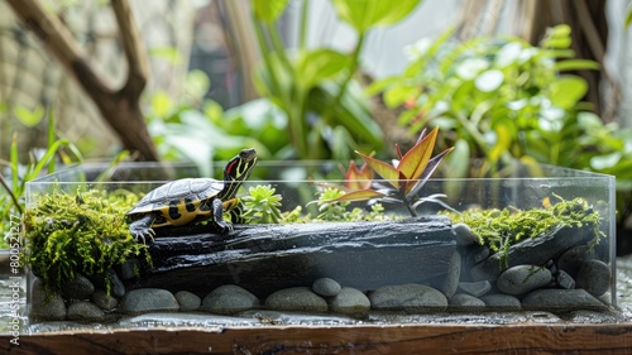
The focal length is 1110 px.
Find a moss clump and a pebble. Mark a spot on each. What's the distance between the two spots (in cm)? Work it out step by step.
Moss clump: at (526, 222), depth ≈ 112.5 cm
Pebble: at (561, 300), depth ≈ 109.9 cm
Difference in the image plane ≈ 8.1 cm
Depth difference = 112.5 - 109.9 = 2.6 cm
Straight-line distance = √(difference in the image plane² + depth difference²) = √(8.1² + 2.6²) = 8.5 cm
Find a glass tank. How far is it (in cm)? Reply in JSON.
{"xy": [315, 243], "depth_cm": 108.7}
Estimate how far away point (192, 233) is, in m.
1.111
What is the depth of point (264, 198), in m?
1.141
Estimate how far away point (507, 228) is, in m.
1.118
